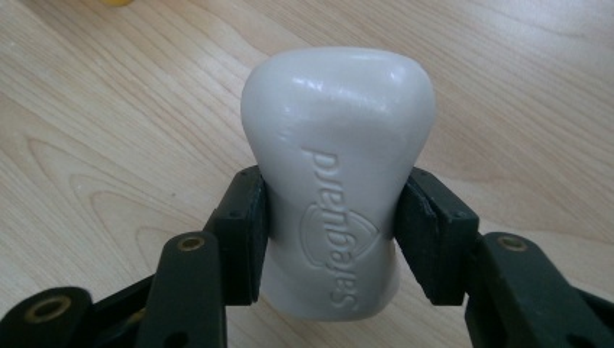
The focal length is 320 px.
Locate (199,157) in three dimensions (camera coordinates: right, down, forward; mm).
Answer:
(-54, -8, 158)

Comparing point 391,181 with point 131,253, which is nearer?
point 391,181

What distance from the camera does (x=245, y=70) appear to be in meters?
0.17

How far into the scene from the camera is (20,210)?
152mm

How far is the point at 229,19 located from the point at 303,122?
13.0 cm

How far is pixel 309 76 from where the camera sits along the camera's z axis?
0.252 ft

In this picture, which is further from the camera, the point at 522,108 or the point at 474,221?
the point at 522,108

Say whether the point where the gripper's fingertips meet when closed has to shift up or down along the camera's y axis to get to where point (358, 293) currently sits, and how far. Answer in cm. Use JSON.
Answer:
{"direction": "down", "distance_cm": 2.9}

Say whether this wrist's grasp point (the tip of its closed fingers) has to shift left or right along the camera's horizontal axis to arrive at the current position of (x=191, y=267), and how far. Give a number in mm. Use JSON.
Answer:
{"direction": "left", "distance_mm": 31}

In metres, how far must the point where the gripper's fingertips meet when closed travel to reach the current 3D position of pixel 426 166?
0.07

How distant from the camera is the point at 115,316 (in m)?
0.06

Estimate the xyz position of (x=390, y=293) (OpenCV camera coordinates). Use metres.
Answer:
(0.027, 0.039, 0.101)

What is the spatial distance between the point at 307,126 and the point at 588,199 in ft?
0.53

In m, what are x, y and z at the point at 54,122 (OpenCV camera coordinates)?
(-0.131, -0.026, 0.162)

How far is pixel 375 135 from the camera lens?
0.253 feet

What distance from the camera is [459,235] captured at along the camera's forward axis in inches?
2.80

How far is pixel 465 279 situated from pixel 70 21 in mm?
226

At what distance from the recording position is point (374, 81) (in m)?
0.08

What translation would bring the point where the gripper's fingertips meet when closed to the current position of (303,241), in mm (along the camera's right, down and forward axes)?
(-10, 13, -23)

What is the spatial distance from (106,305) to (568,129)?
8.17 inches

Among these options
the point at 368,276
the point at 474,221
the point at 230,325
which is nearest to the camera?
the point at 474,221

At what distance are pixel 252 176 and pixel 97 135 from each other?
115 millimetres

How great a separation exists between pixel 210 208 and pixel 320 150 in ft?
0.30

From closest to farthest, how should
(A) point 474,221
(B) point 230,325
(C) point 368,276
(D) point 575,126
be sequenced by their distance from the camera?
(A) point 474,221
(C) point 368,276
(B) point 230,325
(D) point 575,126

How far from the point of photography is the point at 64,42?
0.17 meters

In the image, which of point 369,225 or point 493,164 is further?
point 493,164

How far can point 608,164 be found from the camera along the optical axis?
0.16m
